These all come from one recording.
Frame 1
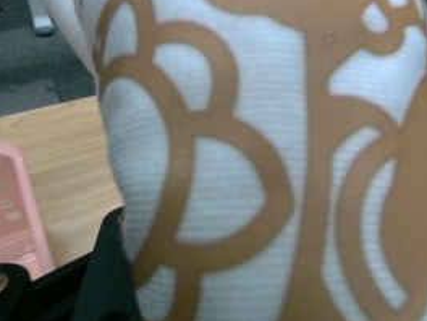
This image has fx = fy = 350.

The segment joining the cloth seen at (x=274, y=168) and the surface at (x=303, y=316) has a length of 0.020 m.
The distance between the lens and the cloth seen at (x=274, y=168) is 0.045 m.
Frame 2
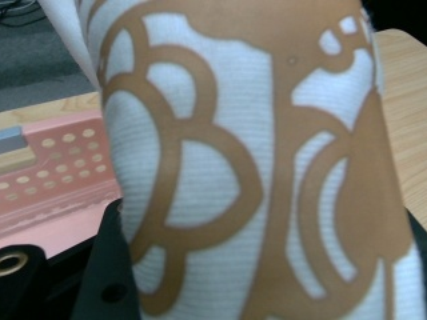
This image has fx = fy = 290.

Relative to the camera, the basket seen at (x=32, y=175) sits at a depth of 0.239 m.
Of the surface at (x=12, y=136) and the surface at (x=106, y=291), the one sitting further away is the surface at (x=12, y=136).
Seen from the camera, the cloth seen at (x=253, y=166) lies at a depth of 0.046 m.
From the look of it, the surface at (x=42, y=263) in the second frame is 0.065 m from the camera.
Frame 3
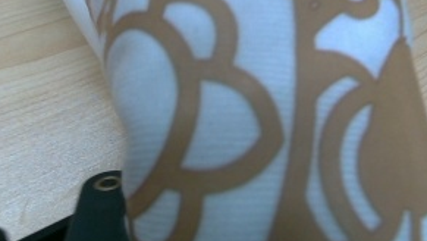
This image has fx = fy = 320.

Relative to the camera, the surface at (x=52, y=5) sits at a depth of 0.142 m.
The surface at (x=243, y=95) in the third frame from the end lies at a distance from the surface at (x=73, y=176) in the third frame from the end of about 0.292 m.
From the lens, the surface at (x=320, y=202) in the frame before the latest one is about 0.046 m away.
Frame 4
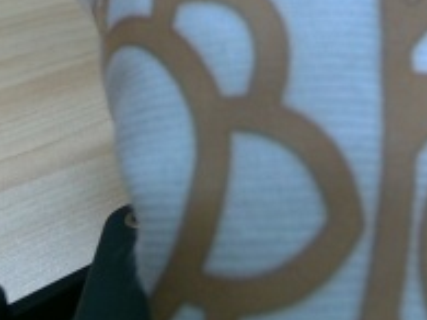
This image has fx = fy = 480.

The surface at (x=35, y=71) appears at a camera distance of 0.215 m.
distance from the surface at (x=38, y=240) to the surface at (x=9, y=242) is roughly 0.009 m
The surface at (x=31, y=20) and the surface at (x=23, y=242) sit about 0.107 m from each other.
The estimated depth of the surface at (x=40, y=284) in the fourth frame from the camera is 0.170 m.
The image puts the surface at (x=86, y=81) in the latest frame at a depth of 0.213 m.
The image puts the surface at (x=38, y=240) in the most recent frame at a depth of 0.177 m.
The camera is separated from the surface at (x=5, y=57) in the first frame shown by 1.390 m.
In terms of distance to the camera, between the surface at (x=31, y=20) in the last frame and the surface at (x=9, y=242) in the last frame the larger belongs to the surface at (x=31, y=20) in the last frame.
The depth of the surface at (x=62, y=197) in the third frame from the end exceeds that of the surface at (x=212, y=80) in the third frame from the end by 0.221 m.
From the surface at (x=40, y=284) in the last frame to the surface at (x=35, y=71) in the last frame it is 0.093 m.
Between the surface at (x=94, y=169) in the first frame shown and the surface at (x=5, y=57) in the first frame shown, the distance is 1.338 m.
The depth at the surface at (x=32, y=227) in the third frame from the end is 0.251 m.
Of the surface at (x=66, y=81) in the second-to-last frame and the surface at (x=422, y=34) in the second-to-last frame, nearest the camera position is the surface at (x=66, y=81) in the second-to-last frame.
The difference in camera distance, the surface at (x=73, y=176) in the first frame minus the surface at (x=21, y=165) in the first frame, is 0.098 m.
